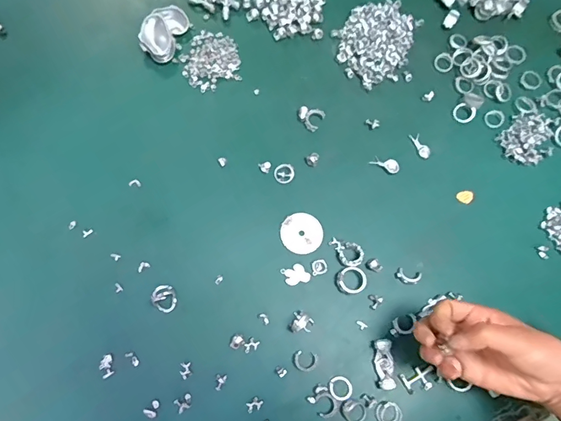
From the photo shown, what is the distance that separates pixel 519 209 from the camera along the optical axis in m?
0.48

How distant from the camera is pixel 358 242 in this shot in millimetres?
446

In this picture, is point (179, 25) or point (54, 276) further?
point (179, 25)

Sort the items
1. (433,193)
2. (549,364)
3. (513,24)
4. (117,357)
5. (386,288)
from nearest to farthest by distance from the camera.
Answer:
(549,364), (117,357), (386,288), (433,193), (513,24)

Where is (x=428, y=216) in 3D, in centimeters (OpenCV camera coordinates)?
(15.5, 0.9, 46.5)

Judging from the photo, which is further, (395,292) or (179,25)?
(179,25)

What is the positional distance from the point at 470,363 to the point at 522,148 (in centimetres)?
25.5

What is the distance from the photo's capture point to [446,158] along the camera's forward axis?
0.48 metres

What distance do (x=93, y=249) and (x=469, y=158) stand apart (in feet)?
1.35

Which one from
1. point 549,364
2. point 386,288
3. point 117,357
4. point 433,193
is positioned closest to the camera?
point 549,364

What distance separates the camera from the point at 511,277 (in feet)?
1.48

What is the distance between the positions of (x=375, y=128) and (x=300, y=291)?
0.650 ft

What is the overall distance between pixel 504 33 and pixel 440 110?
0.12 metres

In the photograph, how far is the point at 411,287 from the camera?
1.422 ft

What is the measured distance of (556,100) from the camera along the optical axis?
0.52m

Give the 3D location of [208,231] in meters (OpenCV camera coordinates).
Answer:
(-0.074, 0.023, 0.433)

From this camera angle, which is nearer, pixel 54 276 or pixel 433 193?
pixel 54 276

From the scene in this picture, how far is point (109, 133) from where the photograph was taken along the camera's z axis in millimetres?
456

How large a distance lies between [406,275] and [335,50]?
26.6cm

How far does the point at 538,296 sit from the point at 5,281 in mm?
535

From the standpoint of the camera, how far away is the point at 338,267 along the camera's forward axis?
43.1 cm

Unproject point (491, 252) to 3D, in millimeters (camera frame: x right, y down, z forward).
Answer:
(218, 46, 459)

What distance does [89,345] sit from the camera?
387 mm
